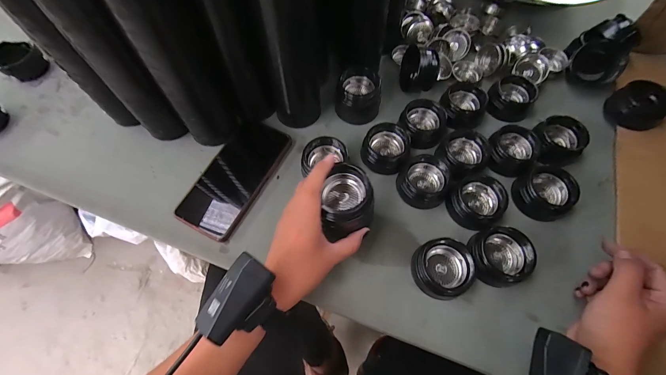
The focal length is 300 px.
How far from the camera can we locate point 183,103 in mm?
358

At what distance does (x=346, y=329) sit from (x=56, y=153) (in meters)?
0.848

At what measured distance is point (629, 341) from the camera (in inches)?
9.74

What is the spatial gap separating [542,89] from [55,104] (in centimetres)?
74.2

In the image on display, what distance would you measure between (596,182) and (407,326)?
313 millimetres

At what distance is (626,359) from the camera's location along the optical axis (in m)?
0.244

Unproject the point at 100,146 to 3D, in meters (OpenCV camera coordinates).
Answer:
(-0.327, -0.057, 0.417)

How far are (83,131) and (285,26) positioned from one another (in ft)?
1.118

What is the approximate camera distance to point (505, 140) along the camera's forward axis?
15.60 inches

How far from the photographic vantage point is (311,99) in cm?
39.7

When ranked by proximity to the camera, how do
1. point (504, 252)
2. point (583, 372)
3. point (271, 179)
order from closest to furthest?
point (583, 372)
point (504, 252)
point (271, 179)

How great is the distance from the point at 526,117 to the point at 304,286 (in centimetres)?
39.6

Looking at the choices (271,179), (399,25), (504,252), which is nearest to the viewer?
(504,252)

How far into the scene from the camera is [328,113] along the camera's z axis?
43.7 cm

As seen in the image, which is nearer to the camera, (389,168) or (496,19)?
(389,168)

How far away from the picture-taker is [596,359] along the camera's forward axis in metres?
0.254

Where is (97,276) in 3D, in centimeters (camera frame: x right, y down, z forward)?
(-78.6, 29.8, 98.9)

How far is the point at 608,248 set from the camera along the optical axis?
0.293m

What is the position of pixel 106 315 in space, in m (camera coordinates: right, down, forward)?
(-0.726, 0.411, 0.948)

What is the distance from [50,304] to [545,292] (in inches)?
52.62

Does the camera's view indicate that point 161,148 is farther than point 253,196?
Yes

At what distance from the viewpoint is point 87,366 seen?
88.8 cm

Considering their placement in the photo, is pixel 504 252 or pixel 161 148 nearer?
pixel 504 252
